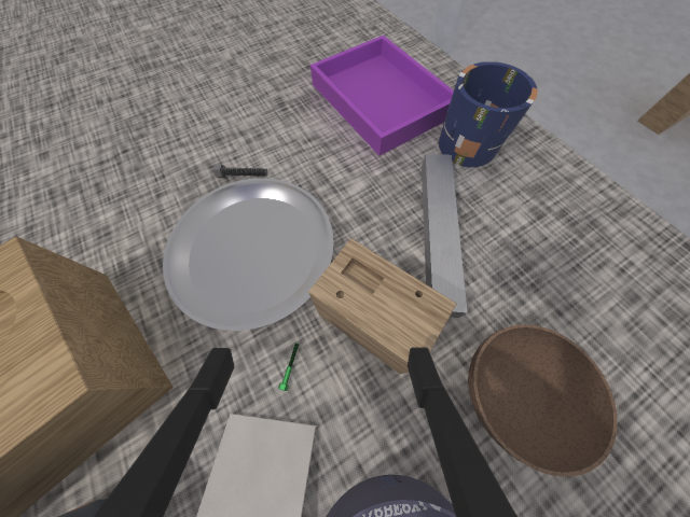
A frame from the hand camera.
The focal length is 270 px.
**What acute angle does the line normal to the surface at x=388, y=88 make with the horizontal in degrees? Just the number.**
90

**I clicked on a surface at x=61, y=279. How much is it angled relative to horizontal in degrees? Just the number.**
90

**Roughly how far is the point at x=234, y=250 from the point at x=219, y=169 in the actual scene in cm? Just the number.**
9.1

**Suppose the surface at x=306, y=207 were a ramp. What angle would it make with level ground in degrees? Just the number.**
37

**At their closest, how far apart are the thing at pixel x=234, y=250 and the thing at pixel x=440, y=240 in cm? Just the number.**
8.1

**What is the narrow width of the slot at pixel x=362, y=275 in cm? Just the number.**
1.3

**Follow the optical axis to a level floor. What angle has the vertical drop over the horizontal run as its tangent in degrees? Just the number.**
66

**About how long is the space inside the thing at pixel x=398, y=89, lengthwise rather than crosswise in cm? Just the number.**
13.4

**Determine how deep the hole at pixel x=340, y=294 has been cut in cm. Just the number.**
0.5

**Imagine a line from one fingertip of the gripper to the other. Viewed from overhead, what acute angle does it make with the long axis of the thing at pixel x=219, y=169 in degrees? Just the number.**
3

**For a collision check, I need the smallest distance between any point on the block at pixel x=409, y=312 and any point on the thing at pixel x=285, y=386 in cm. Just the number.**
2.7

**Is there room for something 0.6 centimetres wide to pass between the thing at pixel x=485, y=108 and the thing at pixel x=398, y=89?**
Yes.

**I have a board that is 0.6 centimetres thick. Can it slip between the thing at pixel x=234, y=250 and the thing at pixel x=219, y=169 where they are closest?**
Yes.

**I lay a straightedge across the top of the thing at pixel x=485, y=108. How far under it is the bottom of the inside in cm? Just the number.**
6.3

